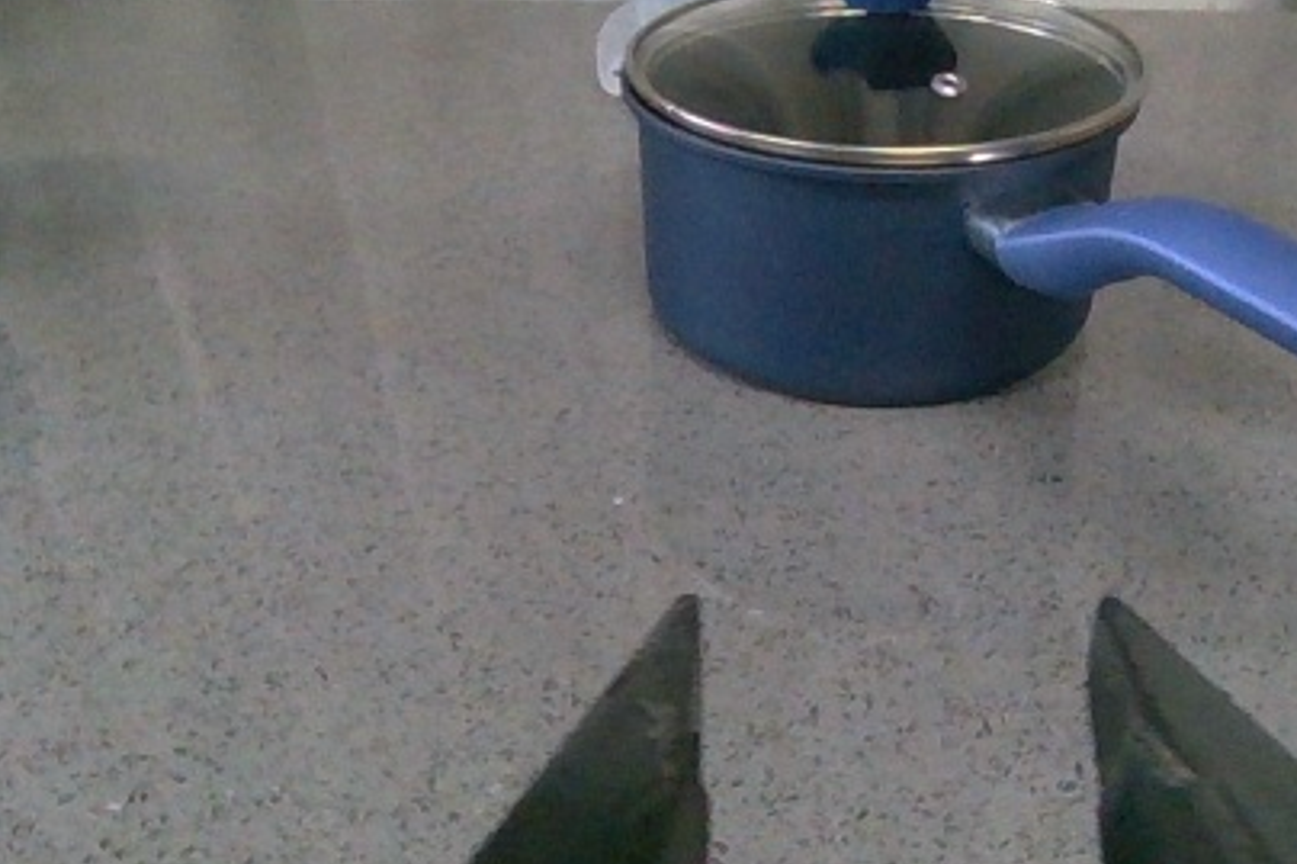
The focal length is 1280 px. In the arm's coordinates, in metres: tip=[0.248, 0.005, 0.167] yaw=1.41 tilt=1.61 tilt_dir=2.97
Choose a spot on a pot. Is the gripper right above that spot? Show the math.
Pot: at (878, 229)
Going straight down, the gripper lands: below the image
Gap right in the image: about 0.022 m
Gap up in the image: about 0.256 m
Image right, in the arm's axes = (cos(yaw), sin(yaw)) = (cos(1.41), sin(1.41)) = (0.160, 0.987)
Image up, in the arm's axes = (-sin(yaw), cos(yaw)) = (-0.987, 0.160)
Move = gap right * image right + gap up * image up = 0.022 * (0.160, 0.987) + 0.256 * (-0.987, 0.160) = (-0.249, 0.063) m
Target = tip + move = (0.248, 0.005) + (-0.249, 0.063) = (-0.001, 0.068) m
Length of the move = sqrt((-0.249)^2 + 0.063^2) = 0.257 m
Lined up (within 0.02 m)? 0.257 >= 0.02, so no
